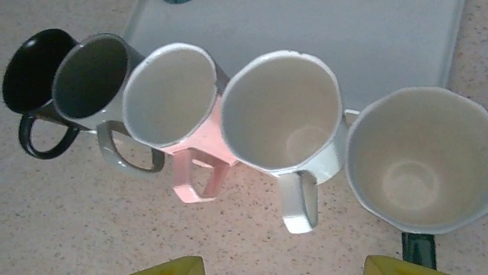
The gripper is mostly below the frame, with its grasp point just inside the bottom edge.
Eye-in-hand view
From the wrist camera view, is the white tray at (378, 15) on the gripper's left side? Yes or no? no
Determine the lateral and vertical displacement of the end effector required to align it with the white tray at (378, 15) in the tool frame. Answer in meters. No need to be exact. 0.10 to the right / 0.04 up
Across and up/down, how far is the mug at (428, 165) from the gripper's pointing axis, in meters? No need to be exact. 0.12 to the right / 0.07 down
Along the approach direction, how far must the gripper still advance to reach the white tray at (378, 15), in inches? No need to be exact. 12
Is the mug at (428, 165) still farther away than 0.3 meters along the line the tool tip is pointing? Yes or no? no
